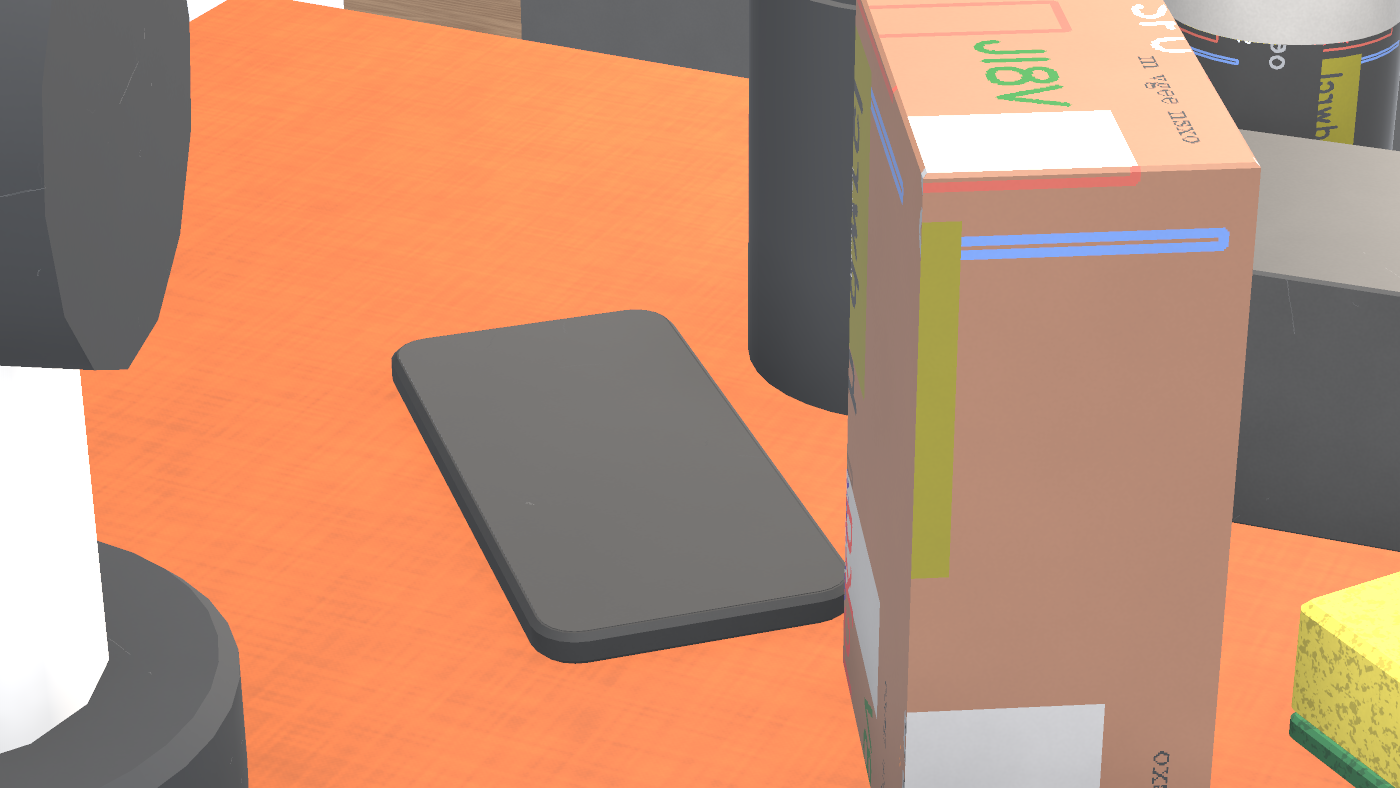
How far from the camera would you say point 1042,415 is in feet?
1.931

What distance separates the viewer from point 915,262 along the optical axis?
579 mm

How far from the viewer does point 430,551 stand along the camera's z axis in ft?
2.531

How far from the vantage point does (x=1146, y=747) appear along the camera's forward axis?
0.624m

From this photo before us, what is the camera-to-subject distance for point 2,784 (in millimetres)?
622

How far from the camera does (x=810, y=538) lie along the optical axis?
760 millimetres

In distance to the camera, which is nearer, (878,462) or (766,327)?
(878,462)

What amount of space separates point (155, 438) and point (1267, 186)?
0.938 feet

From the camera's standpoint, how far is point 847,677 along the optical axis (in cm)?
71.7

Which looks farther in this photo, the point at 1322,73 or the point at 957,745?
the point at 1322,73

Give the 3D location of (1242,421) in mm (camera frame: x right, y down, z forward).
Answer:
(129, 7, 769)

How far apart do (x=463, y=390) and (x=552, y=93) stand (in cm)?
22.4

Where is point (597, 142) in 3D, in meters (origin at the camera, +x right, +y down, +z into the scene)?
(-0.031, -0.077, 0.995)

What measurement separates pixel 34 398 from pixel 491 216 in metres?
0.344

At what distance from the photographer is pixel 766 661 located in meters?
0.727

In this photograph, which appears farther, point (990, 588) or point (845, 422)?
point (845, 422)
